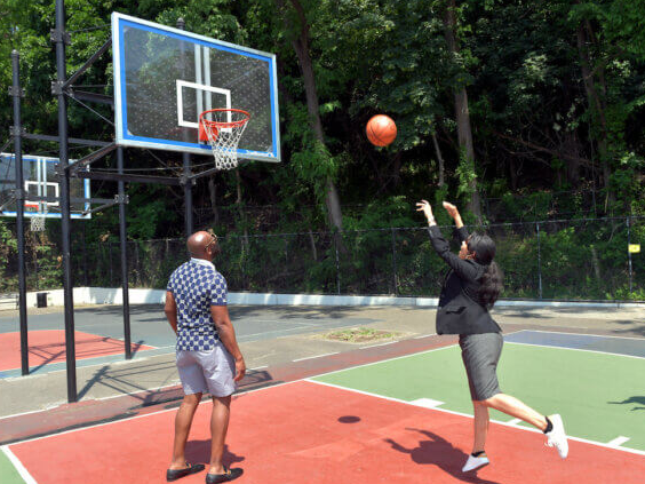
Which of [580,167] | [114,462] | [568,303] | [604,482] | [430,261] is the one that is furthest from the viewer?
[580,167]

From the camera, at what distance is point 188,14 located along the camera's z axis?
2284 centimetres

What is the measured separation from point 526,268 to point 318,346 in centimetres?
879

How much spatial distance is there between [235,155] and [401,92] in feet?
40.6

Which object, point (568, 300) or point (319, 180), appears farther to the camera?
point (319, 180)

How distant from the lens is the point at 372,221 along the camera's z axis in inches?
848

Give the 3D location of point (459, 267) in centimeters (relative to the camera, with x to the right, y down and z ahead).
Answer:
(104, 19, 423)

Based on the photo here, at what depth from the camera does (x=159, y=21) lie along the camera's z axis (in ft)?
77.6

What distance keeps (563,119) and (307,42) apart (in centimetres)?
1095

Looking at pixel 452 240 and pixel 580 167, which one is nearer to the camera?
pixel 452 240

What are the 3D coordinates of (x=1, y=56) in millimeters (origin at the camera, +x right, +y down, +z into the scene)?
(-17215, -9937, 30484)

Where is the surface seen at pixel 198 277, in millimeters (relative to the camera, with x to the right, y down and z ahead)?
(-986, 283, 4465)

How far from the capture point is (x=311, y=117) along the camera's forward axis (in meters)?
21.2

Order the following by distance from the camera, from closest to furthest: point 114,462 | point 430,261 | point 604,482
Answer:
point 604,482, point 114,462, point 430,261

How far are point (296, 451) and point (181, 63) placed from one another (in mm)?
6160

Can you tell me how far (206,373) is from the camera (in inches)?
176

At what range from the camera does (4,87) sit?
109 ft

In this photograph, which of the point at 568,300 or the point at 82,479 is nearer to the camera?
the point at 82,479

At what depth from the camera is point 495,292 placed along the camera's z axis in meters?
4.31

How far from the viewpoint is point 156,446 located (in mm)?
5543

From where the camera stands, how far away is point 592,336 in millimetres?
10918

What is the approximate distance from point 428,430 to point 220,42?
676cm

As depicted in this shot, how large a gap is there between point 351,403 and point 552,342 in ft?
17.8
